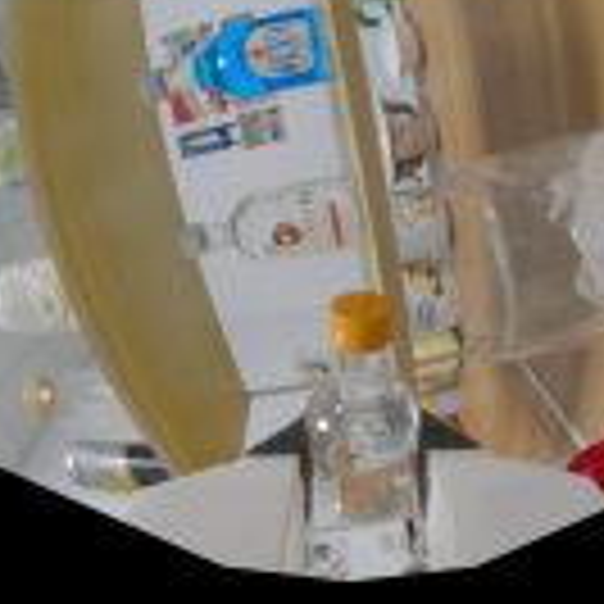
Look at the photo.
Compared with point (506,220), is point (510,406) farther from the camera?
yep
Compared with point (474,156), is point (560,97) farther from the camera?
nope
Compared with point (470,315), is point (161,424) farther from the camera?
yep
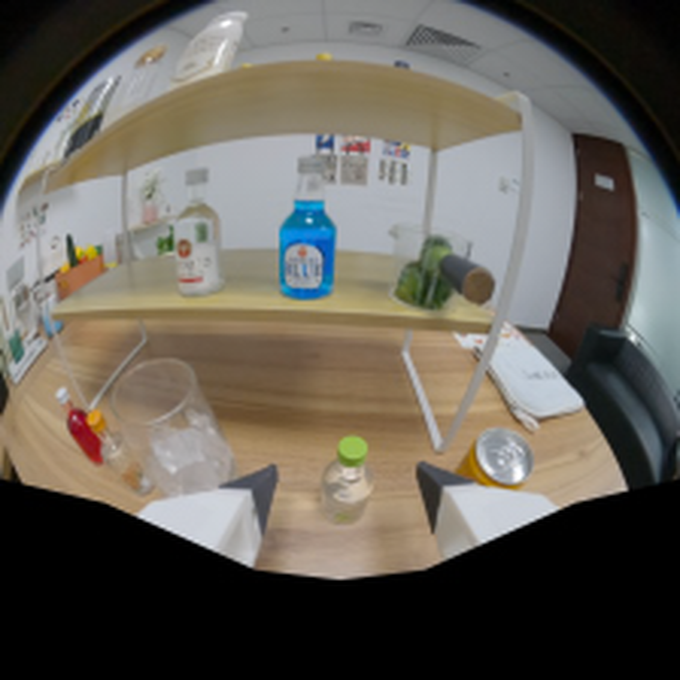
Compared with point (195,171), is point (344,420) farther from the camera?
yep
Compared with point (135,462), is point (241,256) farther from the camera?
yep
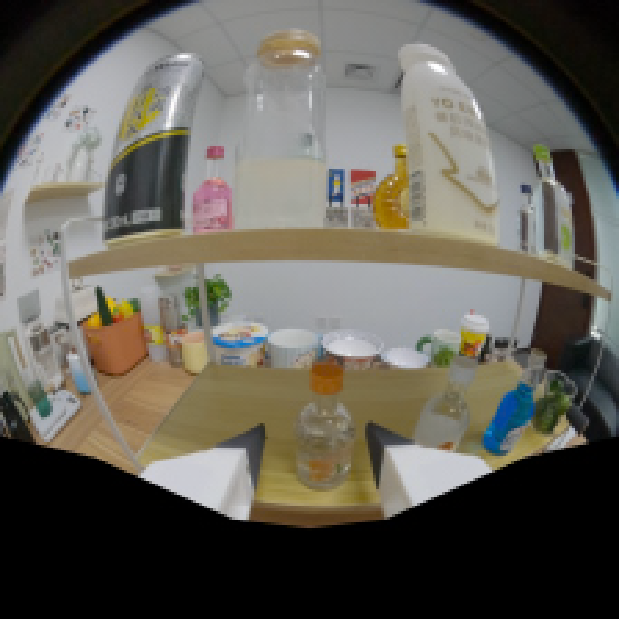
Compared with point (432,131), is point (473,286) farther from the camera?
yep
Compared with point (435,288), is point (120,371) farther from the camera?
nope
